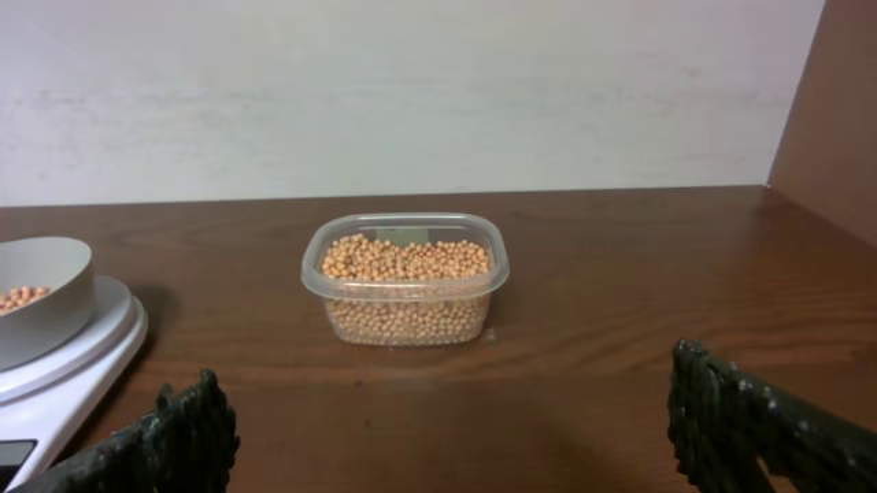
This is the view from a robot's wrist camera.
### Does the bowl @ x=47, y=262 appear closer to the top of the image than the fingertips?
yes

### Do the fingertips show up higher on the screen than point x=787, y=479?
yes

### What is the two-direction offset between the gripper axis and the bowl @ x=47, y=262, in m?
0.321 m to the left, 0.093 m down

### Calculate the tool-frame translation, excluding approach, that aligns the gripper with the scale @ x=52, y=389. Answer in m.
0.261 m to the left, 0.143 m down

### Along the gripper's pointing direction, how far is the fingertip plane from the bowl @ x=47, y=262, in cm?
24.9 cm

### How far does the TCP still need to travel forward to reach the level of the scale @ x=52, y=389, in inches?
6.2 in

